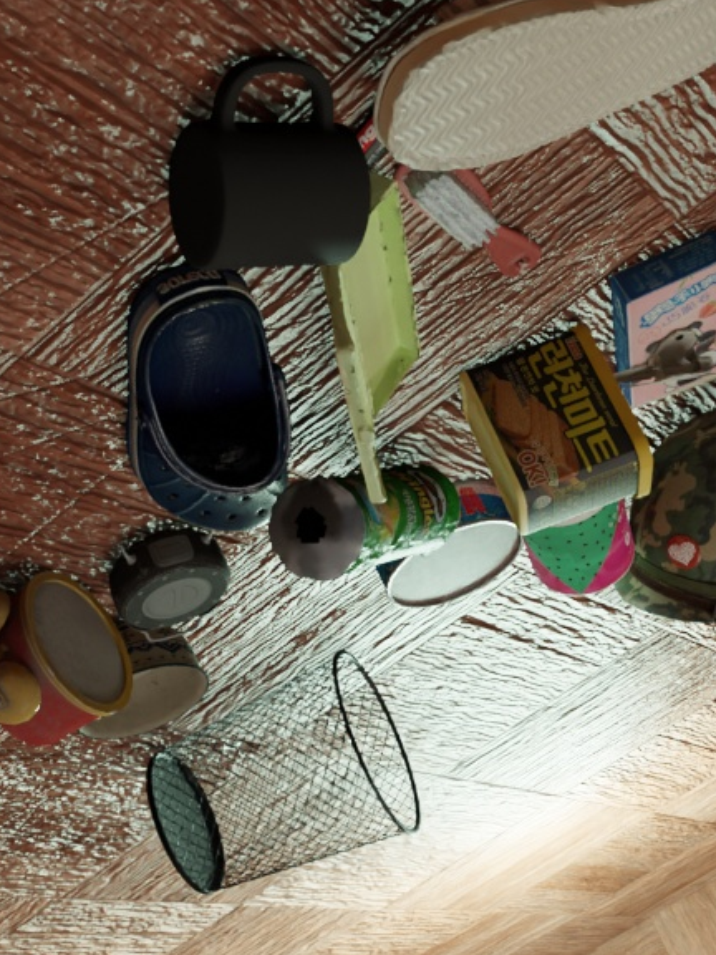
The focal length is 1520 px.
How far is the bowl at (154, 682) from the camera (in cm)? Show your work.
Edges: (82, 733), (184, 638)
Physical size parallel to the image plane ~ 11.5 cm
Size in the image = sqrt((184 - 82)**2 + (733 - 638)**2) = 139 px
Depth = focal length * physical size / size in the image = 1520 * 11.5 / 139 = 125.8 cm
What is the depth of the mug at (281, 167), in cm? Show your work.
Edges: (269, 54), (269, 266)
Physical size parallel to the image plane ~ 11.6 cm
Size in the image = 266 - 54 = 212 px
Depth = focal length * physical size / size in the image = 1520 * 11.6 / 212 = 83.2 cm
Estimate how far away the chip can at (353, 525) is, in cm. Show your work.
Edges: (268, 536), (462, 505)
Physical size parallel to the image plane ~ 14.3 cm
Size in the image = sqrt((462 - 268)**2 + (536 - 505)**2) = 196 px
Depth = focal length * physical size / size in the image = 1520 * 14.3 / 196 = 110.9 cm
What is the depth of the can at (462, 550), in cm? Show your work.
Edges: (498, 491), (397, 603)
Physical size parallel to the image plane ~ 13.0 cm
Size in the image = sqrt((498 - 397)**2 + (603 - 491)**2) = 151 px
Depth = focal length * physical size / size in the image = 1520 * 13.0 / 151 = 130.9 cm
